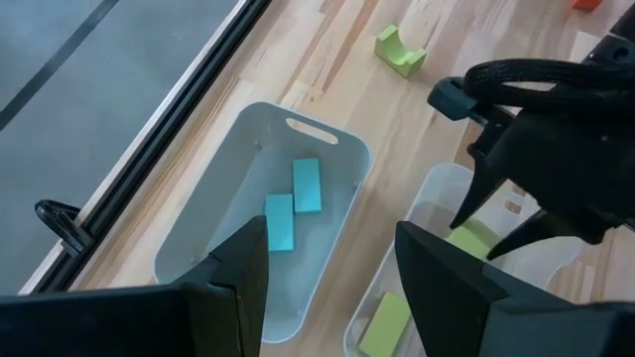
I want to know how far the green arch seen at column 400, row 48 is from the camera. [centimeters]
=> The camera is 42.1 cm from the green arch seen at column 400, row 48.
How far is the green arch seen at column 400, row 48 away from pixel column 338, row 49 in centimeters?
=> roughly 8.2 cm
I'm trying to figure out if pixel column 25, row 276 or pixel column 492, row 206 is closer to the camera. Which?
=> The closer one is pixel column 492, row 206.
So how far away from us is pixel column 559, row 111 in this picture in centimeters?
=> It's roughly 15.5 cm from the lens.
